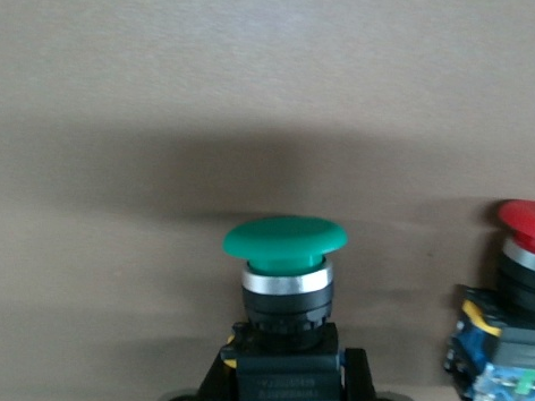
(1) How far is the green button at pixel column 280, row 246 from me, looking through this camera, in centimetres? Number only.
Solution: 12.8
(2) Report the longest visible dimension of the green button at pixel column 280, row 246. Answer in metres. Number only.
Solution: 0.037
